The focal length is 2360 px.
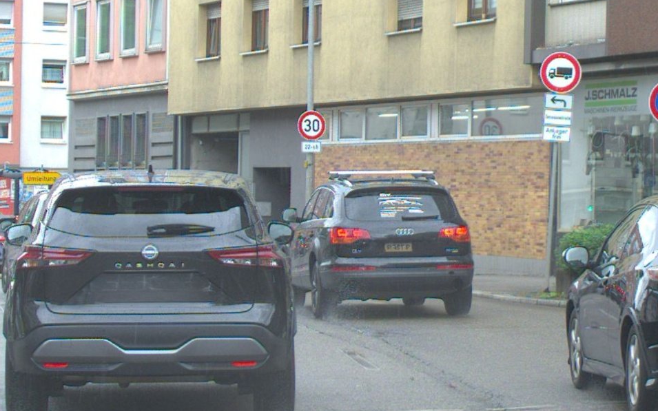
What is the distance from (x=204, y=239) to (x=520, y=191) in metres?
30.4

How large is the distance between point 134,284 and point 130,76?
53544mm

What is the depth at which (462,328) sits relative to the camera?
26.4 meters

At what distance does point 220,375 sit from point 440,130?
136 feet

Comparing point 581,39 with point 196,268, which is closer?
point 196,268

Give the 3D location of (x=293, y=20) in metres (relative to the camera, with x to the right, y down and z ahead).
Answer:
(-0.82, -4.21, 53.93)

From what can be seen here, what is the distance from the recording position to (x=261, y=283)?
548 inches

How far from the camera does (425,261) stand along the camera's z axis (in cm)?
2774

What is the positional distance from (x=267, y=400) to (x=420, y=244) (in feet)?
46.0

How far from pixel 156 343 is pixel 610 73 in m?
21.3

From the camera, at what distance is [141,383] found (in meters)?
13.8

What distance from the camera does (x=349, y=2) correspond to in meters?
50.9

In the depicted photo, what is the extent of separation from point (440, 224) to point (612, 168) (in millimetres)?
14296

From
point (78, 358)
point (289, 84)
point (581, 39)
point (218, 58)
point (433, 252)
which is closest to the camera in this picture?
point (78, 358)

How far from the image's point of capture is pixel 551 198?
4290 cm

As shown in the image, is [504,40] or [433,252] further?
[504,40]

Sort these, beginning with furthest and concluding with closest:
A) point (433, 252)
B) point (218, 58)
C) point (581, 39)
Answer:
point (218, 58), point (581, 39), point (433, 252)

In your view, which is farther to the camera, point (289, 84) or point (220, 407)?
point (289, 84)

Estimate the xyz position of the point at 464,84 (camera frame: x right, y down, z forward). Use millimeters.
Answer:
(2603, -2311, 45250)

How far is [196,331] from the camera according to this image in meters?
13.9

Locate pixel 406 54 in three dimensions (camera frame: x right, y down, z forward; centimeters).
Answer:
(157, -305, 4792)

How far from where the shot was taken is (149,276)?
13.9 m

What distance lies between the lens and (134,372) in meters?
13.9
